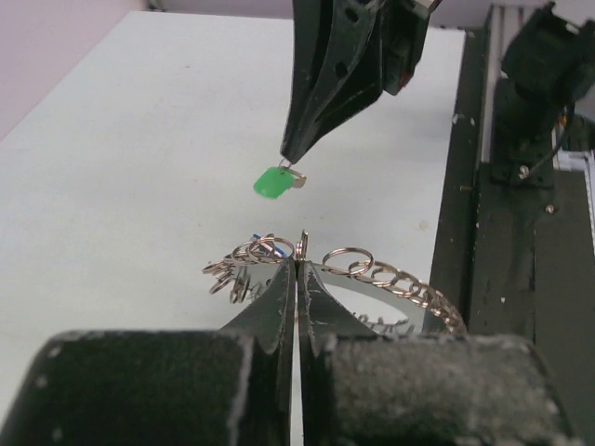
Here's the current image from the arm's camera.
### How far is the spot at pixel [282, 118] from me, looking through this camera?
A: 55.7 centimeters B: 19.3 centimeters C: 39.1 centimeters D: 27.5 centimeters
A

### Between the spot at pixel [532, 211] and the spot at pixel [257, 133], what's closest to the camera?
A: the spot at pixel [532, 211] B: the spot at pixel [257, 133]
A

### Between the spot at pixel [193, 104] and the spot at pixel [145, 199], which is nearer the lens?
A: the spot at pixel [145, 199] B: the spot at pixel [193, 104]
A

